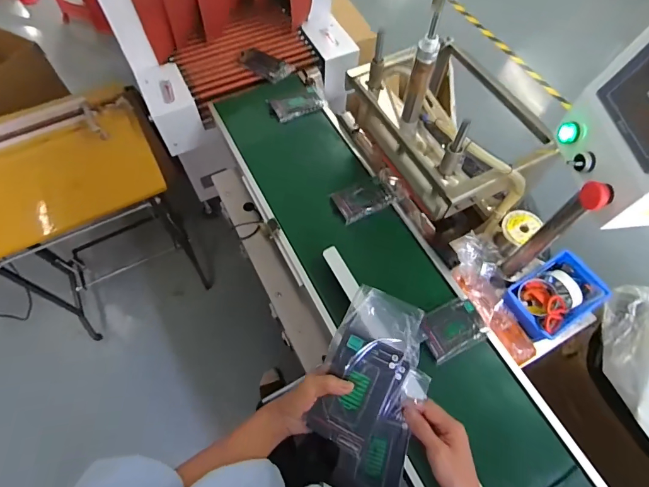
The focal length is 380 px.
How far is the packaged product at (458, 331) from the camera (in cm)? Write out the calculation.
Endpoints: (424, 343), (478, 313)
Actual size ≈ 12.8 cm
Apparent size = sqrt((478 - 424)^2 + (343 - 313)^2) = 62 px
Depth = focal length * actual size / apparent size = 380 * 12.8 / 62 = 78.5 cm
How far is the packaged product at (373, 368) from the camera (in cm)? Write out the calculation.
Endpoints: (404, 301), (337, 444)
Actual size ≈ 19.9 cm
Apparent size = sqrt((404 - 337)^2 + (444 - 301)^2) = 158 px
Depth = focal length * actual size / apparent size = 380 * 19.9 / 158 = 47.9 cm
